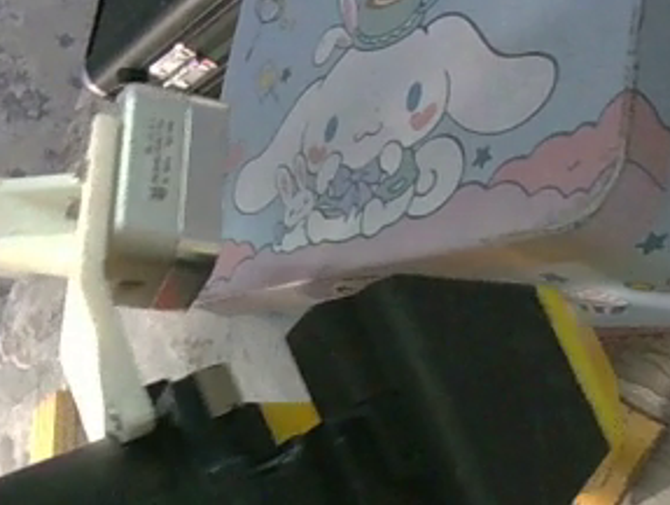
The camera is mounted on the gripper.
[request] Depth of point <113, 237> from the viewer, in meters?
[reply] 0.193 meters
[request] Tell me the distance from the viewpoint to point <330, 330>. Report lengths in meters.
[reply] 0.168 meters
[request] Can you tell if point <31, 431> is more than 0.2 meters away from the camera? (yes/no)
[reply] yes
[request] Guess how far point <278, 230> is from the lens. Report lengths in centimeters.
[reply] 26.5 centimeters
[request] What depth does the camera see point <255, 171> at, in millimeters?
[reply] 288 millimeters
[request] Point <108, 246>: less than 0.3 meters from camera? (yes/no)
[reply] yes
